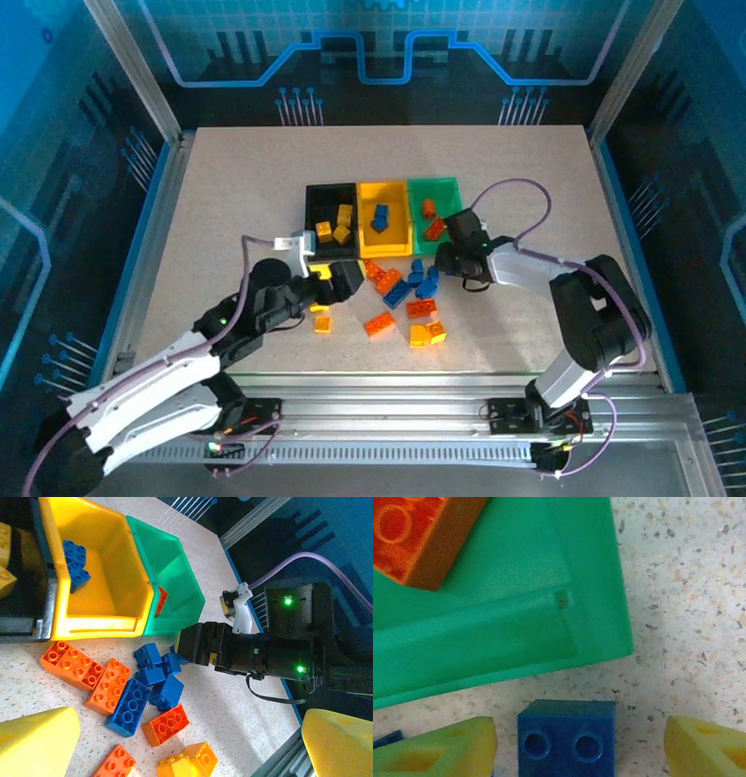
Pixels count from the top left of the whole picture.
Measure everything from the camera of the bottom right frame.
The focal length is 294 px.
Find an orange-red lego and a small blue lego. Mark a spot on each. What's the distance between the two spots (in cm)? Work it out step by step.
Orange-red lego: at (417, 507), depth ≈ 9.9 cm
Small blue lego: at (567, 747), depth ≈ 9.1 cm
Offset across the image ≈ 9.4 cm
Depth offset = 9.9 − 9.1 = 0.8 cm
Distance = √(offset across the image² + depth offset²) = √(9.4² + 0.8²) = 9.4 cm
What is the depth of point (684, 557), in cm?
10.6
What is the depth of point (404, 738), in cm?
12.4
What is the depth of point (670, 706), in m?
0.107
